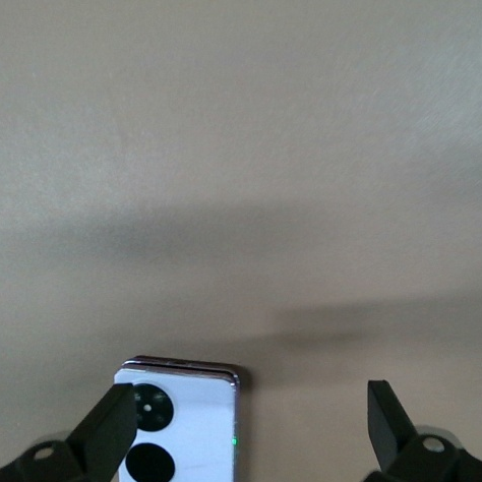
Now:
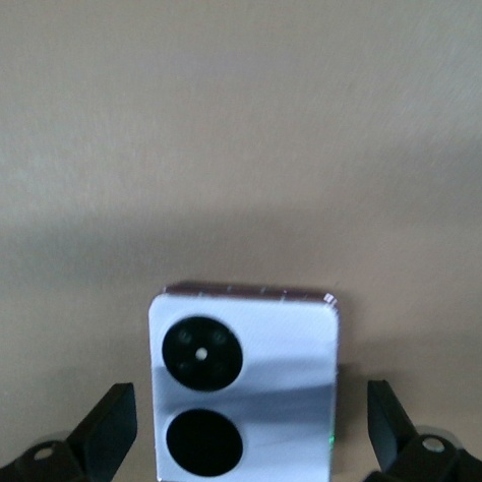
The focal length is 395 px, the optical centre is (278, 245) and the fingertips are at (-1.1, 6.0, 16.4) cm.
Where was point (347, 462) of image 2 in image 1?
[253, 476]
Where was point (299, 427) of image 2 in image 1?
[209, 458]
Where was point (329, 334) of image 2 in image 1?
[228, 398]
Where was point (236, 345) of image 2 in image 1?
[169, 403]
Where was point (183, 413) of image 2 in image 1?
[137, 445]
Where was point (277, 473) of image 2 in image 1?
out of view
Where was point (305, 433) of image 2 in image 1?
[213, 462]
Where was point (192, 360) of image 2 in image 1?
[142, 411]
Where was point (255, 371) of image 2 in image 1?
[182, 419]
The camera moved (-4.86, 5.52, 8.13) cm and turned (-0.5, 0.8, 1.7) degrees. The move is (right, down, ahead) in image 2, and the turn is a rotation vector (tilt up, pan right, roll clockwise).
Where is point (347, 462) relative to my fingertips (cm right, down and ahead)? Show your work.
Same point in image 1: (253, 476)
Lens distortion: small
With the camera's turn undone = (253, 476) rotated by (0.5, -0.8, -1.7) degrees = (254, 472)
Parallax in x = 254 − 347 = -93 px
Pixels from centre = 254 − 278 = -24 px
Depth = (focal length × move right − pixels from centre × move ahead) / parallax = (395 × (-4.86) − (-24) × 8.13) / (-93) = (-1919.7 − (-195.12)) / (-93) = -1724.58 / (-93) = 18.5 cm
Right of the camera ≈ 3.3 cm
Down from the camera ≈ 10.3 cm
Offset = (right, down, depth) − fingertips = (3.3, 10.3, 18.5) − (-1.1, 6.0, 16.4) = (4.4, 4.3, 2.1) cm
If I closed now, would that point be between the fingertips? no
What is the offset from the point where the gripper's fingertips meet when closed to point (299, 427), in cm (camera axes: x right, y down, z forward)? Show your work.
Same point in image 1: (209, 458)
Lens distortion: small
With the camera's turn undone = (209, 458) rotated by (0.5, -0.8, -1.7) degrees = (210, 456)
Parallax in x = 210 − 299 = -89 px
Pixels from centre = 210 − 278 = -68 px
Depth = (focal length × move right − pixels from centre × move ahead) / parallax = (395 × (-4.86) − (-68) × 8.13) / (-89) = (-1919.7 − (-552.84)) / (-89) = -1366.86 / (-89) = 15.4 cm
Right of the camera = (x − centre x) × depth / focal length = (299 − 278) × 15.4 / 395 = 0.8 cm
Down from the camera = (y − centre y) × depth / focal length = (427 − 245) × 15.4 / 395 = 7.1 cm
Offset = (right, down, depth) − fingertips = (0.8, 7.1, 15.4) − (-1.1, 6.0, 16.4) = (1.9, 1.1, -1.0) cm
If I closed now, would that point be between the fingertips? maybe
